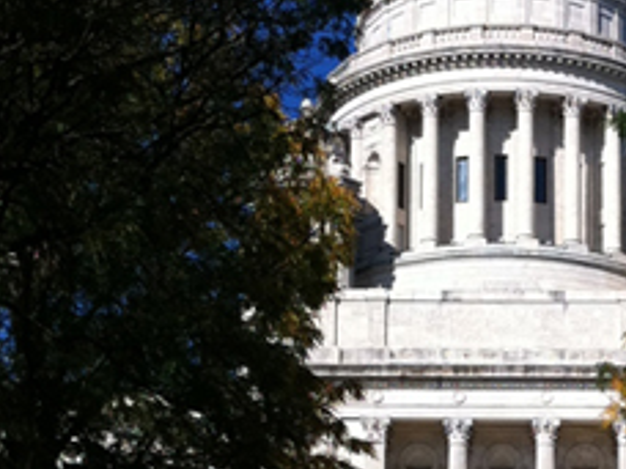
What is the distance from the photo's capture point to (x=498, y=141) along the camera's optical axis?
78.0 meters

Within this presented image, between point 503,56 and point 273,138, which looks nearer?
point 273,138

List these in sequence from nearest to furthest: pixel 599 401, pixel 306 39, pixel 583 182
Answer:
pixel 306 39 → pixel 599 401 → pixel 583 182

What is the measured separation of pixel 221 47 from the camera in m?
22.7

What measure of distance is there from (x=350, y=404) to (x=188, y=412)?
3642cm

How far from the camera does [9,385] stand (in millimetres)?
24040

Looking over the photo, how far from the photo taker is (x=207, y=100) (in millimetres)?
23007

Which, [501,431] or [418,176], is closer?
[501,431]

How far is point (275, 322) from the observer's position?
28.1m

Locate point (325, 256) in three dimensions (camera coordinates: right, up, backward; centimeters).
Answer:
(18, -32, -2967)

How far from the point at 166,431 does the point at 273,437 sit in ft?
5.78

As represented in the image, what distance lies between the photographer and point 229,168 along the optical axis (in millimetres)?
24082

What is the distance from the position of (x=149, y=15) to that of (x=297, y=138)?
496 centimetres

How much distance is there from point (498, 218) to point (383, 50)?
8145 mm

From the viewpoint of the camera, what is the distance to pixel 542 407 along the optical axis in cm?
6214

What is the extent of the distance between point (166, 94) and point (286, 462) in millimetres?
7801

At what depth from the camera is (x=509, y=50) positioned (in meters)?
77.5

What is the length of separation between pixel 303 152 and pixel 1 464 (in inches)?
214

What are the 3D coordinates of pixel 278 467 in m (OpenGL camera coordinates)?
(-0.45, -3.09, -27.25)

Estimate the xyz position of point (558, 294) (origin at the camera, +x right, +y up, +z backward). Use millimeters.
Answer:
(7864, -1930, -65550)

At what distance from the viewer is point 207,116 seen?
906 inches

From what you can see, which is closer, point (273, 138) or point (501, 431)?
point (273, 138)

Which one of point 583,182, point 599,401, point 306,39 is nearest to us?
point 306,39
